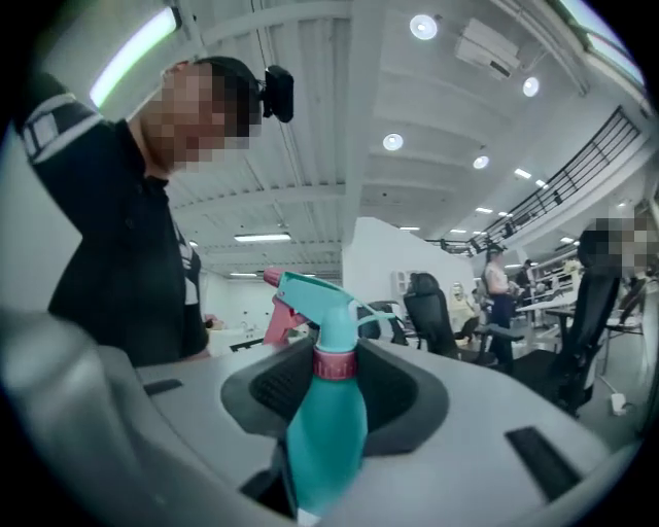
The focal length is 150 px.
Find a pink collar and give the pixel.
335,363
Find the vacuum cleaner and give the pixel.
Not found.
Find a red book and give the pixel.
Red book not found.
